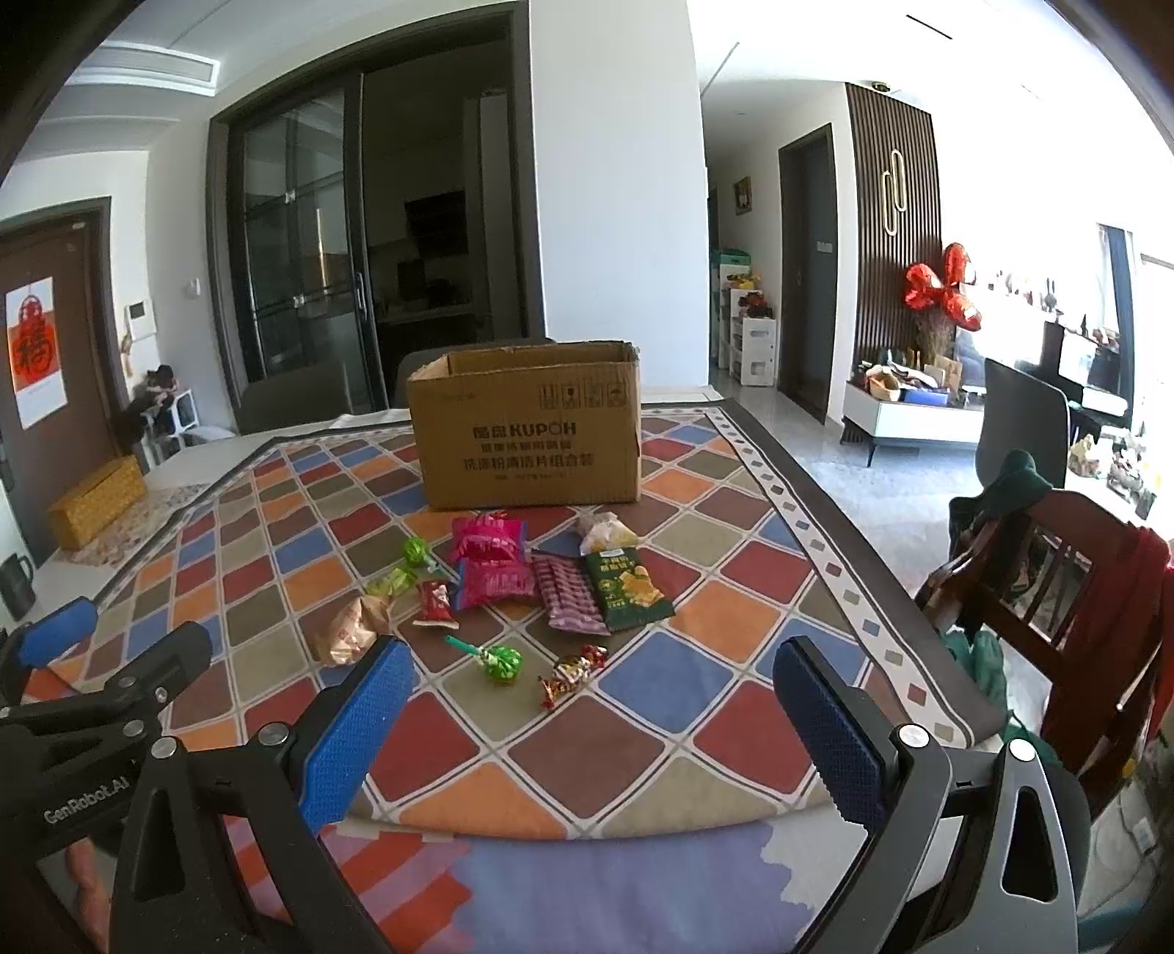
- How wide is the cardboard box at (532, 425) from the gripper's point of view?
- 228 millimetres.
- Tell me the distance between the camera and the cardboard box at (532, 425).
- 432 millimetres.
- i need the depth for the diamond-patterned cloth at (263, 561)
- 409 millimetres.
